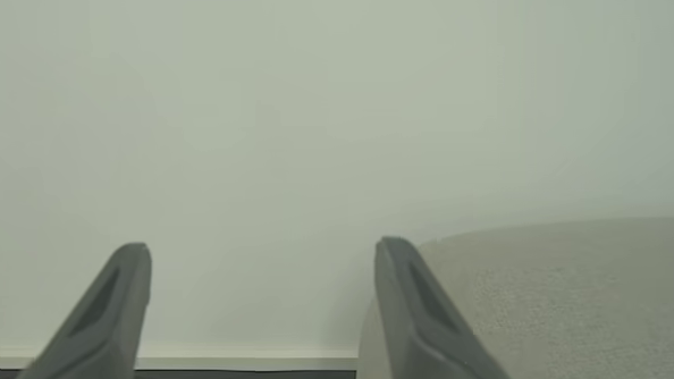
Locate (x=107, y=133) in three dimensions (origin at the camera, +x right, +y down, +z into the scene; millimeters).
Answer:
(-257, -64, 600)

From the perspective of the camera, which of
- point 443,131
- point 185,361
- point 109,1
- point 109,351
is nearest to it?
point 109,351

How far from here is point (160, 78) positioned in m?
0.573

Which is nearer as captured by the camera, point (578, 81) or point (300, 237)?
point (578, 81)

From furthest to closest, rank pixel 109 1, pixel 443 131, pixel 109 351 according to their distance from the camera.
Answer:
pixel 443 131, pixel 109 1, pixel 109 351

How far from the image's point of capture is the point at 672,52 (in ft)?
1.899

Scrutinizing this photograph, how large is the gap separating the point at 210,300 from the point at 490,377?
0.678m

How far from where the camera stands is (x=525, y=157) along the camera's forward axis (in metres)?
0.631

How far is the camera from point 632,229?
49.3 cm

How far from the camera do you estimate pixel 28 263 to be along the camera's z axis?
0.684 m

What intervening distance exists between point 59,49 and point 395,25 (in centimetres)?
34.3

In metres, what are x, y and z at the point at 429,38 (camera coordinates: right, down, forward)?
(0.087, -0.147, 0.566)

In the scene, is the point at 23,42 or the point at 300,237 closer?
the point at 23,42

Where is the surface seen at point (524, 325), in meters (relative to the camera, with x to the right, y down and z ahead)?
(0.120, 0.088, 0.381)

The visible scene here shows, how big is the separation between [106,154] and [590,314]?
1.635 ft

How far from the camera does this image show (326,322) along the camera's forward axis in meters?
0.745

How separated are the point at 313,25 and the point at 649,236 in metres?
0.342

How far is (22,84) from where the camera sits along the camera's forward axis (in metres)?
0.568

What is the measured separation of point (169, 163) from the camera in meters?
0.622

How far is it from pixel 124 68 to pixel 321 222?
282 mm

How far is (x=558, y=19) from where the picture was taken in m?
0.561

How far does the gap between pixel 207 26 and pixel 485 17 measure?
10.52 inches

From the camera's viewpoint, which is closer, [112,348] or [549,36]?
[112,348]
